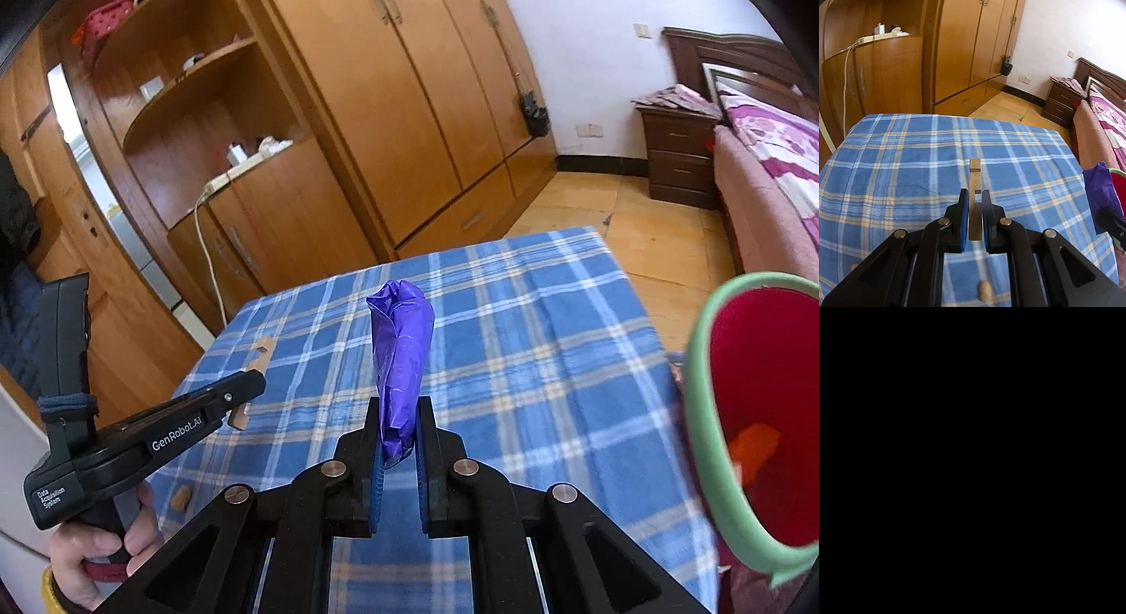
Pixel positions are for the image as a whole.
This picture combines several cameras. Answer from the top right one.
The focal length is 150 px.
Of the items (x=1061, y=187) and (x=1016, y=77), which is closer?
(x=1061, y=187)

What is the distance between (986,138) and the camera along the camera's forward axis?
0.308m

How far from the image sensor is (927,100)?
0.780m

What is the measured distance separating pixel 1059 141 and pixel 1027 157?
15.5 cm

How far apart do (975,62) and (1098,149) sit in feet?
3.591

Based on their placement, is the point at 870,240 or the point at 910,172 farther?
the point at 910,172

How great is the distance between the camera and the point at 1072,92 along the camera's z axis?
1317mm

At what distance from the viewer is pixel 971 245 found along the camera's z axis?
0.155 m

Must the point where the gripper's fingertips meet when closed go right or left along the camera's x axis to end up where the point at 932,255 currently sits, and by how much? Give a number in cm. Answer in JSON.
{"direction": "left", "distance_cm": 2.2}

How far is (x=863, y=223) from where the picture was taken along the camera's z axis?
5.60 inches

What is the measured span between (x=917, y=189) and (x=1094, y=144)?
1.147 meters

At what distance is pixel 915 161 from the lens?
0.236 metres

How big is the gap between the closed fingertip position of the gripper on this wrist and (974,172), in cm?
2.0

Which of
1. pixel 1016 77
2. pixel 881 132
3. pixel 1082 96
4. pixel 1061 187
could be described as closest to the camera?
pixel 1061 187

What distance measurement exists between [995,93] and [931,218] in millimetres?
1948

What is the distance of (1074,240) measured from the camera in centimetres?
16.2

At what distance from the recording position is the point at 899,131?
28.5 cm

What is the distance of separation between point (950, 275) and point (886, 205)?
0.420ft

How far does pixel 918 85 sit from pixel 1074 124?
161.3cm

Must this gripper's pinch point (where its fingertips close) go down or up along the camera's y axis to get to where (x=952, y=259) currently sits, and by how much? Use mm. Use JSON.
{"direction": "down", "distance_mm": 89}

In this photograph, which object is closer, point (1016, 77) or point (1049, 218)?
point (1049, 218)

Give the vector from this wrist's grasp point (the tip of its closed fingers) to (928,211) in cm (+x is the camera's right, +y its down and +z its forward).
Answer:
(-6.3, 4.2, 5.1)

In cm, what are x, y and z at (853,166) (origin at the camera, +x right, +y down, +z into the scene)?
(-21.9, 2.2, 20.0)

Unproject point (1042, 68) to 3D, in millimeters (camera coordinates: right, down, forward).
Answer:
(958, -1199, 1603)

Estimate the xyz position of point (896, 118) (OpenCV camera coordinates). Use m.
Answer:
(-0.189, -0.088, 0.317)

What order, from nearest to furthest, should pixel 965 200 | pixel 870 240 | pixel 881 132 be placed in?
pixel 965 200
pixel 870 240
pixel 881 132

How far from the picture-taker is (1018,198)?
0.706 ft
